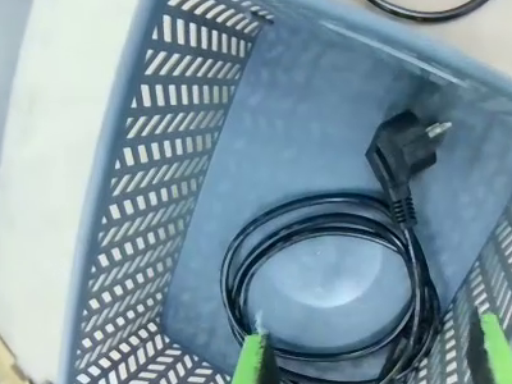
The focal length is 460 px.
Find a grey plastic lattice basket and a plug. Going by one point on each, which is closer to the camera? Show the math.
Grey plastic lattice basket: at (266, 76), depth ~ 31.1 cm
Plug: at (403, 146), depth ~ 25.7 cm
Comparison: 25.7 < 31.1
Closer: plug
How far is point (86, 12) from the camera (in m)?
1.426
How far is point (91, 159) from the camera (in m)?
1.565
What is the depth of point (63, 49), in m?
1.502
